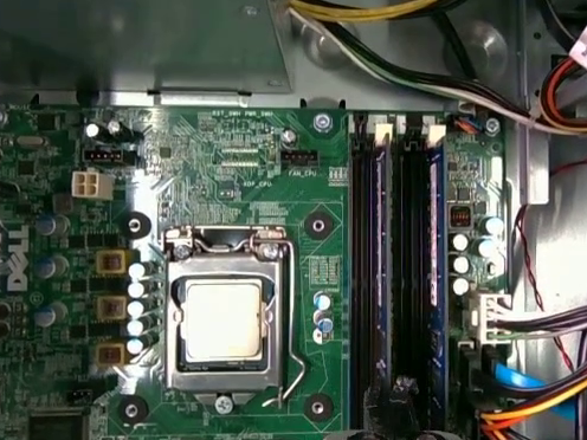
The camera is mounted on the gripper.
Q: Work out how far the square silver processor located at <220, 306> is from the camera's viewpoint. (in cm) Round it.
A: 19
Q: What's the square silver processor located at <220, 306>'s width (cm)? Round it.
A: 3
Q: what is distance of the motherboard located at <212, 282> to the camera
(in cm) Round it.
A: 19
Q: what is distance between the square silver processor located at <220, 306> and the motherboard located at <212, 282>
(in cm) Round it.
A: 1
